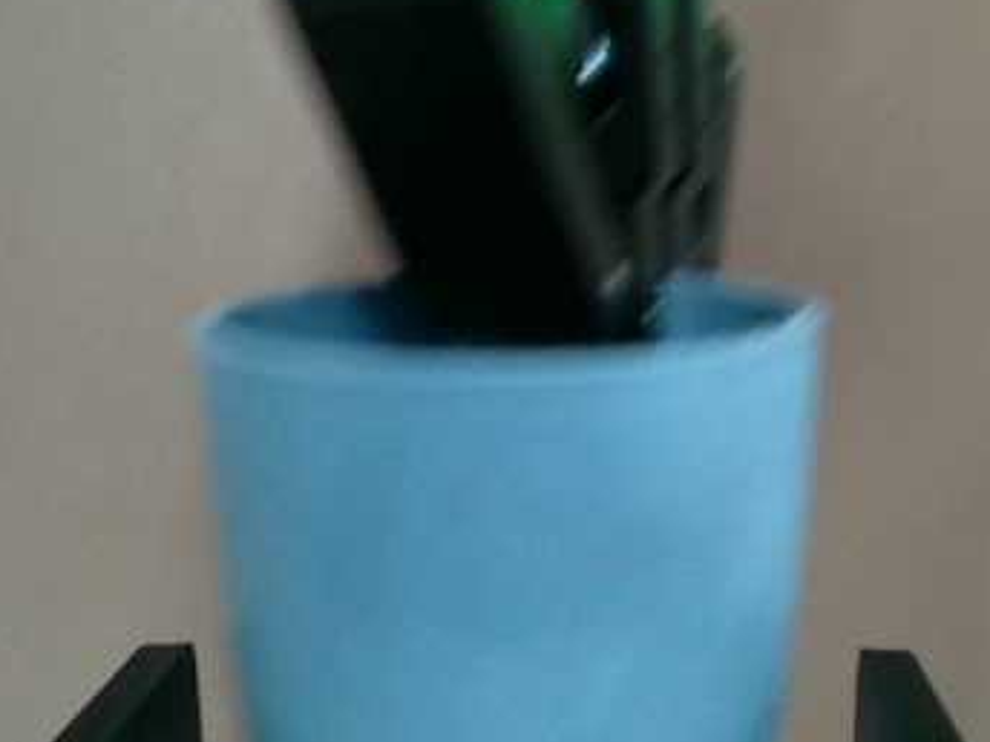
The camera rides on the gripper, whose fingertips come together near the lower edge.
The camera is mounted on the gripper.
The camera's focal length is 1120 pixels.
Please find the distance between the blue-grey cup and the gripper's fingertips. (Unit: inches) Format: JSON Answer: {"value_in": 1.5}
